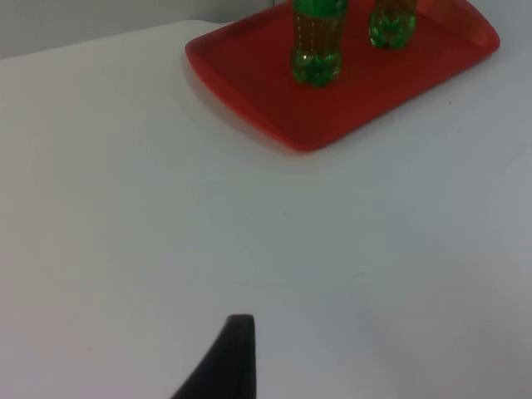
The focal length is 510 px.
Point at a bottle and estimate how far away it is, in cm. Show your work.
Pixel: (318, 18)
Opposite edges: (294, 42), (340, 43)
Apparent size = √((340 - 294)² + (43 - 42)²) = 46 px
Physical size ≈ 5.5 cm
Distance = focal length · physical size / apparent size = 510 · 5.5 / 46 = 61.0 cm
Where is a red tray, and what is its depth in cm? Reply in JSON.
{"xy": [241, 60], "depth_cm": 67.0}
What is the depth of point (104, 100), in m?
0.626
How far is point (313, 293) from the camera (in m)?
0.451
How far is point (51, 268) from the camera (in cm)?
46.8
